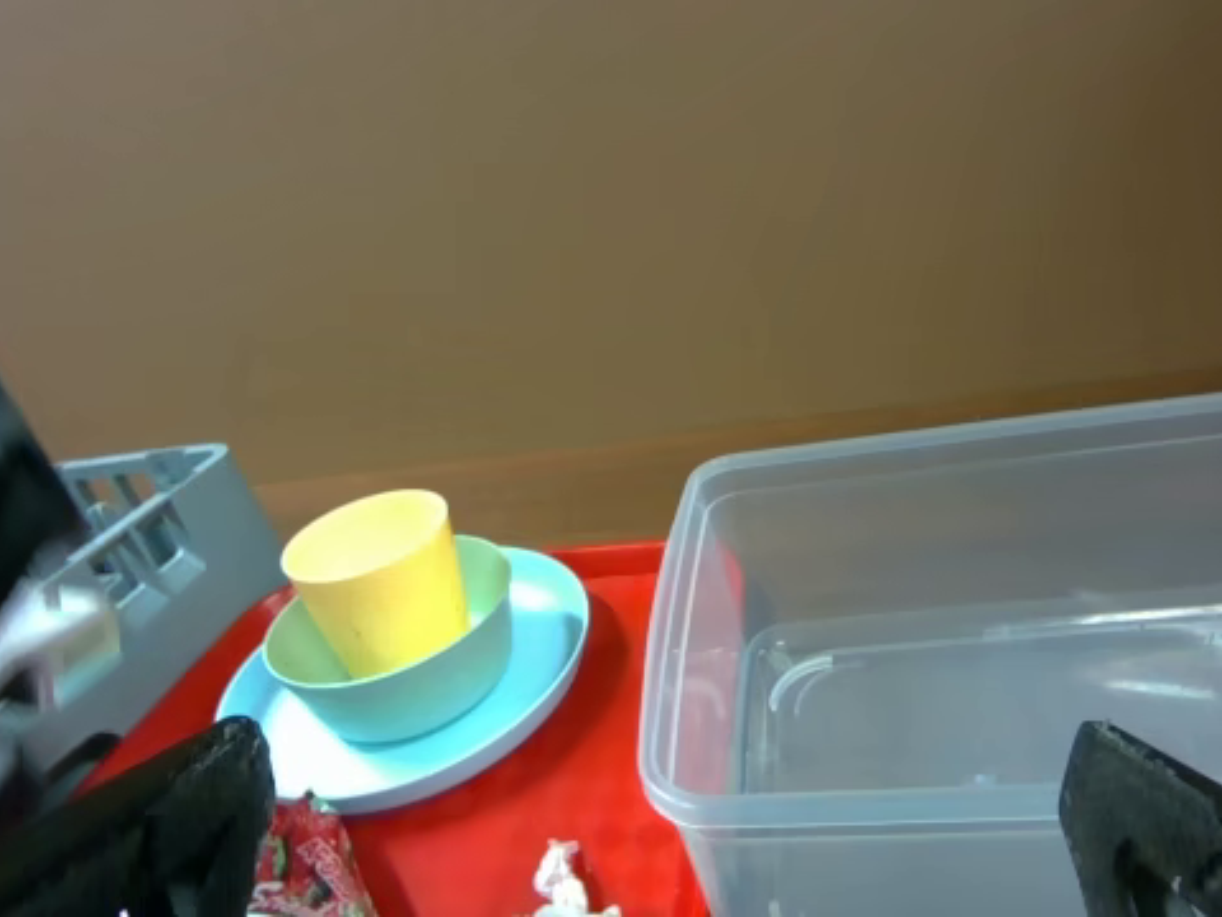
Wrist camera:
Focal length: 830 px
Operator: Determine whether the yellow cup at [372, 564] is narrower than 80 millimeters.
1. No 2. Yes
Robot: 2.
